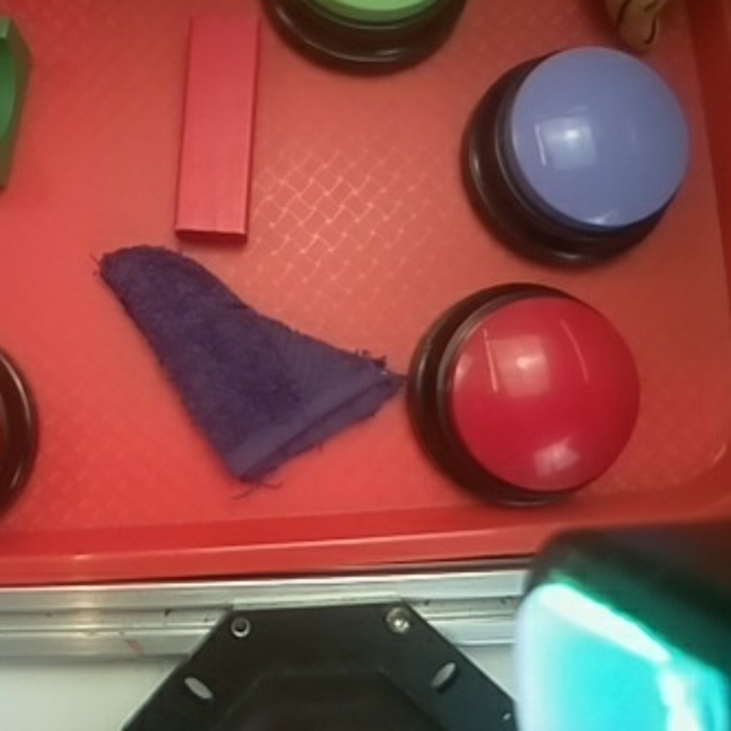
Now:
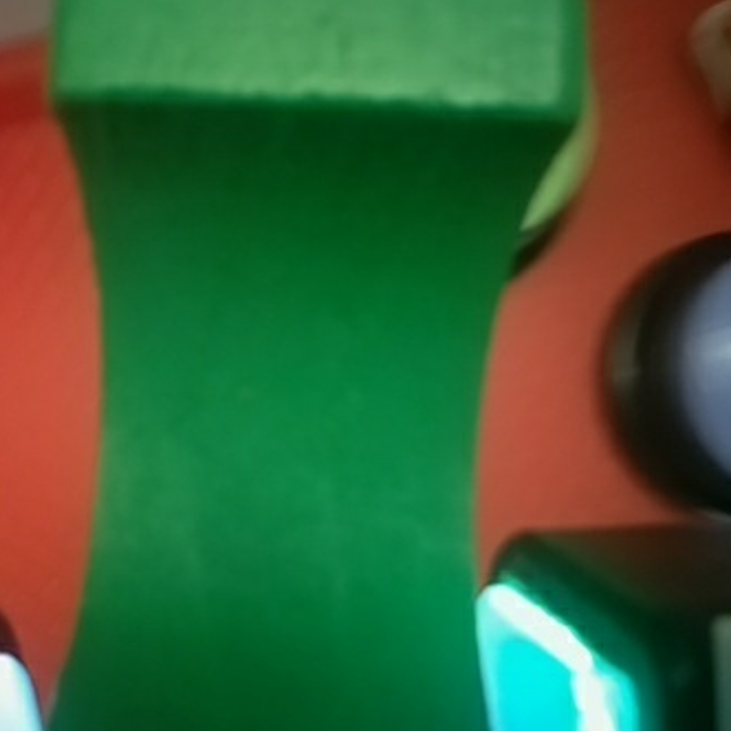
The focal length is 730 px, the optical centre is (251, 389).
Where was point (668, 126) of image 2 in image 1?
out of view
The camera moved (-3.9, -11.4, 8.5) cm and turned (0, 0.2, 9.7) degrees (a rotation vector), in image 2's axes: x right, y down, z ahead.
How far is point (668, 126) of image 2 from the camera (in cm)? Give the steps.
In image 1: out of view, so can't triangulate
Depth by eye ≈ 22.8 cm
